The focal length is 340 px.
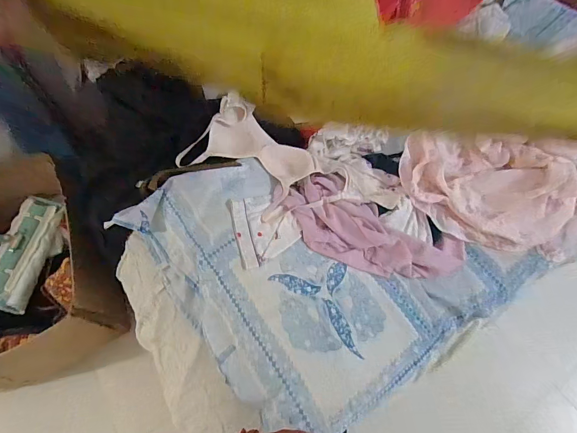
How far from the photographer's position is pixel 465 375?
1256 mm

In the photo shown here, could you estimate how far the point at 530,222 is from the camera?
82.2 cm

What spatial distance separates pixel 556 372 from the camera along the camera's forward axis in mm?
1188

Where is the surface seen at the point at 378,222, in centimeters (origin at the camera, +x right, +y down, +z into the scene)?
(19.6, 1.3, 77.9)

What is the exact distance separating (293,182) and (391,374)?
423 millimetres

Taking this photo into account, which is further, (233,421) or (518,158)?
(518,158)

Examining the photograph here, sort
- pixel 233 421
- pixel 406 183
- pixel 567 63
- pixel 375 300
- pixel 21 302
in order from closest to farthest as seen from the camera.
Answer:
pixel 567 63 < pixel 233 421 < pixel 375 300 < pixel 406 183 < pixel 21 302

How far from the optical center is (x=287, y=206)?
2.430ft

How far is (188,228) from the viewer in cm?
66.4

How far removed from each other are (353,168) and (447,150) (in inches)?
9.08

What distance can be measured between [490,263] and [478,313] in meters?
0.12

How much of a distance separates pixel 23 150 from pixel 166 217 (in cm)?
76.9

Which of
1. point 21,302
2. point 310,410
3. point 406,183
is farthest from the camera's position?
point 21,302

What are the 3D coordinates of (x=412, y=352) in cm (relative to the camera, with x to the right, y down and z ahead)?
(22.3, 24.7, 64.9)

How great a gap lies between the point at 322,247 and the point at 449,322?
311 millimetres

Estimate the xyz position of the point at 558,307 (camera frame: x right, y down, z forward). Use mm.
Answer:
(853, 289, 1180)

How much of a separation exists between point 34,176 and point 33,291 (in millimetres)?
394

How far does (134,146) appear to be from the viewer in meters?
0.81

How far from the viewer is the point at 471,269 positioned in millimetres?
800

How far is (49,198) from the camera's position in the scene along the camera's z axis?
1.13m

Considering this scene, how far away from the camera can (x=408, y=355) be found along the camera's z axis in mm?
640

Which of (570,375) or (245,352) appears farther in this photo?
(570,375)
